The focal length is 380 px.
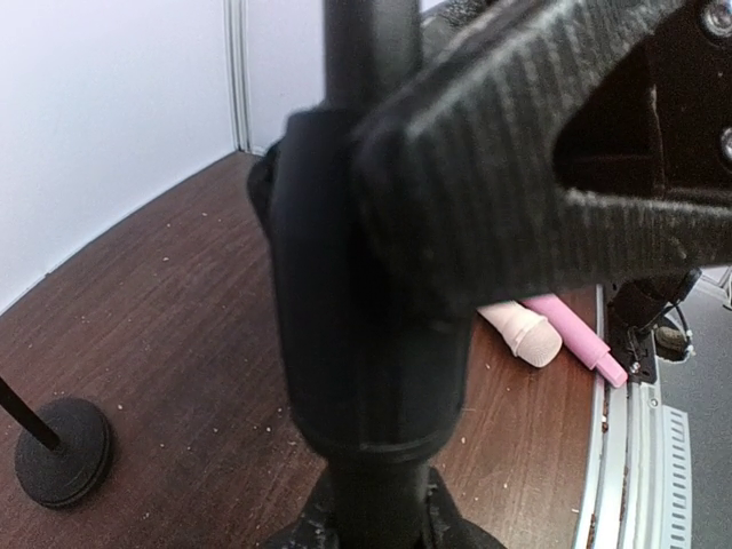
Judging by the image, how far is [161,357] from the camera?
34.9 centimetres

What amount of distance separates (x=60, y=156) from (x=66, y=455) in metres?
0.423

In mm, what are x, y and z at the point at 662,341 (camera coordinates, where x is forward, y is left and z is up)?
(401, -372, -71)

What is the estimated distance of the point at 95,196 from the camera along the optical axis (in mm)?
492

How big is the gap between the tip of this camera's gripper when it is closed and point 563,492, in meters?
0.269

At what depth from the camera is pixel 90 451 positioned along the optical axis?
9.72 inches

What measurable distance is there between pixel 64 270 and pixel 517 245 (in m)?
0.612

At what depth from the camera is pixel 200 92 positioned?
0.618 meters

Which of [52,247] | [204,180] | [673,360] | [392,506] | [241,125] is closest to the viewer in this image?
[392,506]

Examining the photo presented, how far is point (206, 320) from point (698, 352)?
0.619 metres

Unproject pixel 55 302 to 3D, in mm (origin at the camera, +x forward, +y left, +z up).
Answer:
(388, 423, -21)

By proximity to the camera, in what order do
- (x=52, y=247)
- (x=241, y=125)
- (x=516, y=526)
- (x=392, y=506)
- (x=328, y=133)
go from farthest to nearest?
(x=241, y=125) > (x=52, y=247) > (x=516, y=526) > (x=392, y=506) > (x=328, y=133)

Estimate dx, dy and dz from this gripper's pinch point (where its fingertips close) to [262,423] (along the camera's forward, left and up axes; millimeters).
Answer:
(216, 99, -66)

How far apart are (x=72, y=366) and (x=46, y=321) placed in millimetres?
103

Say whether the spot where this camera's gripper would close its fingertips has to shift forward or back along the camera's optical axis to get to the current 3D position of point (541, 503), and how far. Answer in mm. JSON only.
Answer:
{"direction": "forward", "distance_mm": 172}

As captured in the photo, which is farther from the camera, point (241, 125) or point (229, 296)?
point (241, 125)

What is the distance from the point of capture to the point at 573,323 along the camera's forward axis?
15.03 inches

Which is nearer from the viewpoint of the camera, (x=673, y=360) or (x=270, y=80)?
(x=673, y=360)

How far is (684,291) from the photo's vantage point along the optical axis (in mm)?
317

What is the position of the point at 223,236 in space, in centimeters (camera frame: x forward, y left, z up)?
(50.7, 21.2, 7.0)

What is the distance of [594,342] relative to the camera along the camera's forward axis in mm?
363

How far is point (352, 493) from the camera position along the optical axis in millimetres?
59

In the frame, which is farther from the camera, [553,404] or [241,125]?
[241,125]

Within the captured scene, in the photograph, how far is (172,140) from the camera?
602 millimetres

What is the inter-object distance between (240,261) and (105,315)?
186 mm

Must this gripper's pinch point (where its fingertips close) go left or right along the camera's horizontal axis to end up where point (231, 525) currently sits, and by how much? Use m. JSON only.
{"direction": "left", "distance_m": 0.110}

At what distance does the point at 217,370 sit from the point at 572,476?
0.344 meters
